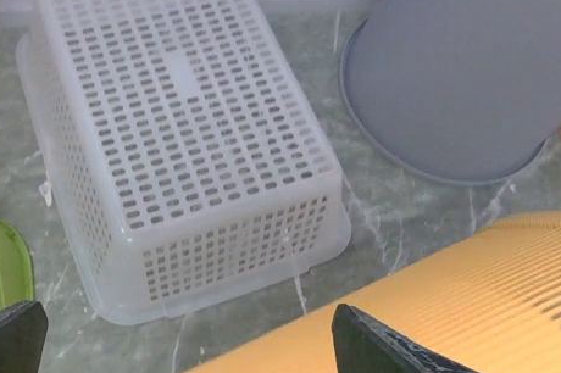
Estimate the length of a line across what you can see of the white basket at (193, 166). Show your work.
Real span ≈ 25.1 cm
Opposite edges: (46, 168), (297, 85)
Apparent span = √((297 − 46)² + (168 − 85)²) = 264 px
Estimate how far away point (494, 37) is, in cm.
40.9
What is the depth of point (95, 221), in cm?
43.8
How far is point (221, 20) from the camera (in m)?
0.478
